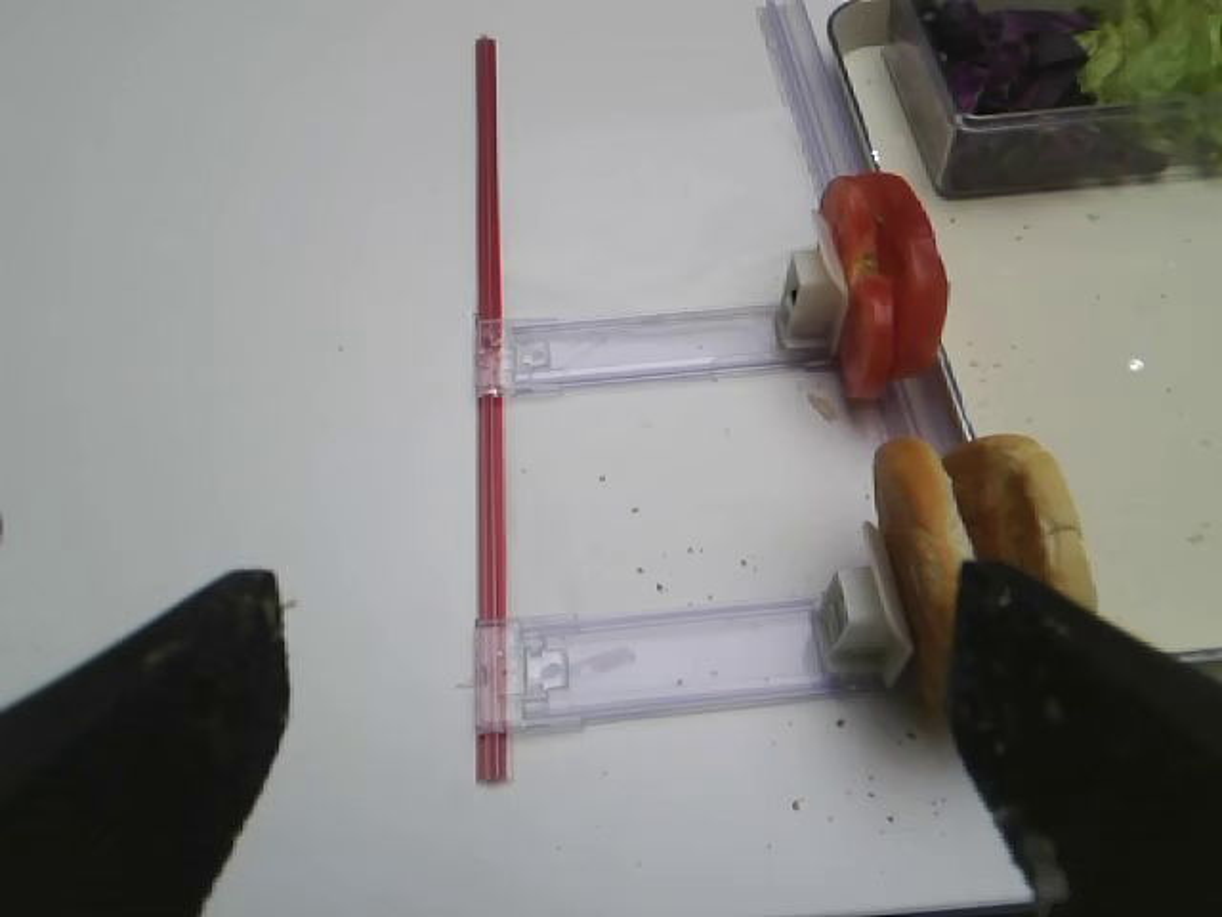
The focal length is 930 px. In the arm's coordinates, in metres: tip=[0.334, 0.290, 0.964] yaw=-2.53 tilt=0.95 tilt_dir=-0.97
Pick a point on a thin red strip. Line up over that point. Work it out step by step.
Thin red strip: at (493, 564)
Where the gripper would land: (610, 868)
Offset right in the image ~ -0.044 m
Offset up in the image ~ 0.105 m
Image right, in the arm's axes = (cos(yaw), sin(yaw)) = (cos(-2.53), sin(-2.53)) = (-0.819, -0.574)
Image up, in the arm's axes = (-sin(yaw), cos(yaw)) = (0.574, -0.819)
Move = offset right * image right + offset up * image up = -0.044 * (-0.819, -0.574) + 0.105 * (0.574, -0.819) = (0.096, -0.061) m
New position = tip + move = (0.334, 0.290) + (0.096, -0.061) = (0.430, 0.229) m
Length of the move = sqrt(0.096**2 + (-0.061)**2) = 0.114 m
Already lined up (within 0.02 m)? 0.114 >= 0.02, so no
